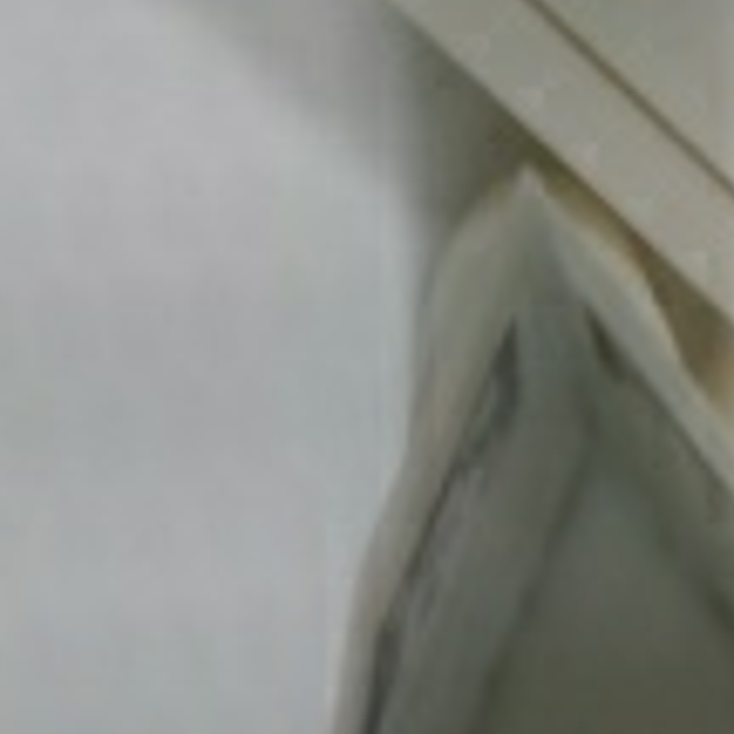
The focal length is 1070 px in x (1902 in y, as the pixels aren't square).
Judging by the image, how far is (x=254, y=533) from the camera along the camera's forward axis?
148mm

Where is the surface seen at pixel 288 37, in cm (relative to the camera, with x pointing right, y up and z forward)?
(-1.0, 2.4, 13.9)

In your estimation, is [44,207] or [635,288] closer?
[635,288]

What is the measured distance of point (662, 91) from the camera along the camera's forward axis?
111 mm

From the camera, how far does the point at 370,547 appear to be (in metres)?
0.15

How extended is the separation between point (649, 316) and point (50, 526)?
0.08m

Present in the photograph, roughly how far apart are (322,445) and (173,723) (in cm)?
3.1

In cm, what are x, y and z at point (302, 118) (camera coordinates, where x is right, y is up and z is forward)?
(-0.8, 1.8, 14.0)

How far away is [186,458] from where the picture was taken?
0.485ft

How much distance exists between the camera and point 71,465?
0.15 m

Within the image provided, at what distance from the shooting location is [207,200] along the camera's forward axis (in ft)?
0.47

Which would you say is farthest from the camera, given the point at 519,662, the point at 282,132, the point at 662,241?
the point at 282,132

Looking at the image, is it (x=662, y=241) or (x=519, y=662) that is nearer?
(x=519, y=662)

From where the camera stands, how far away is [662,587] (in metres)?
0.06

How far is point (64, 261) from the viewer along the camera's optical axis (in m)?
0.14

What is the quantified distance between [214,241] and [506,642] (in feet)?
0.31

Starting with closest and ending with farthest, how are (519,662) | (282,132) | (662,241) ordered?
(519,662)
(662,241)
(282,132)

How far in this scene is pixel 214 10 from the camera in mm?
139

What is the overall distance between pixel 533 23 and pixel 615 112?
0.034 feet

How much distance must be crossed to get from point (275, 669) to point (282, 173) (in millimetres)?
39

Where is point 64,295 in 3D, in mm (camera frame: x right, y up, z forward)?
(-39, 5, 146)

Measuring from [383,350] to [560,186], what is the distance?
1.23 inches

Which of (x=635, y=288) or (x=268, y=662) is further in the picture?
(x=268, y=662)
